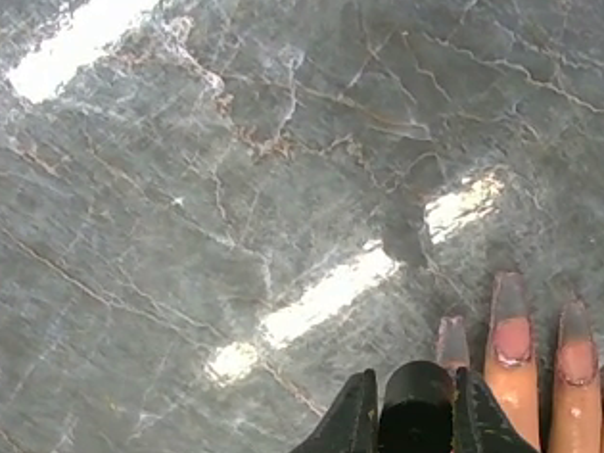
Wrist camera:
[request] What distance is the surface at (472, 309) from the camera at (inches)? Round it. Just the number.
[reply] 8
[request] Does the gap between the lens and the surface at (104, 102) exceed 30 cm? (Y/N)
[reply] N.
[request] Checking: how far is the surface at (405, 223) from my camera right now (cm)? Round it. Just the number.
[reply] 19
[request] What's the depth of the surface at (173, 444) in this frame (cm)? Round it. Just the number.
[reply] 23
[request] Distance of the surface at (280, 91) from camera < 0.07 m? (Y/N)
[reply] N.
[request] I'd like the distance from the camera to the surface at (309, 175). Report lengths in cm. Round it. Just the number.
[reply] 19
